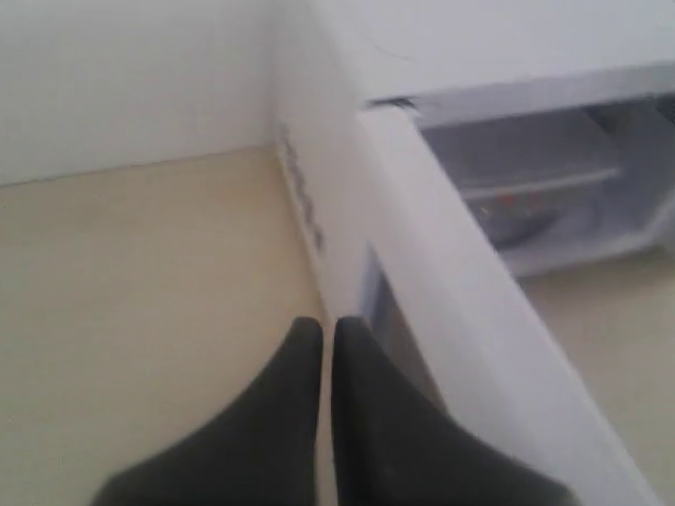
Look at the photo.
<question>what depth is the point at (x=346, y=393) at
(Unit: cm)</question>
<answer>~9.7 cm</answer>
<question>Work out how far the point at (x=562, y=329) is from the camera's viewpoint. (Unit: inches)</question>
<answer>~19.7 in</answer>
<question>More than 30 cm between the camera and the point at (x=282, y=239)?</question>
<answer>Yes</answer>
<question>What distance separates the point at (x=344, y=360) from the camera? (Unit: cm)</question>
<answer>~10.1 cm</answer>
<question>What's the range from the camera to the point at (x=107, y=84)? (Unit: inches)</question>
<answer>~21.2 in</answer>
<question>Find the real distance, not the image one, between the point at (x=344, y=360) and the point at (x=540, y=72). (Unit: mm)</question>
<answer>~277 mm</answer>
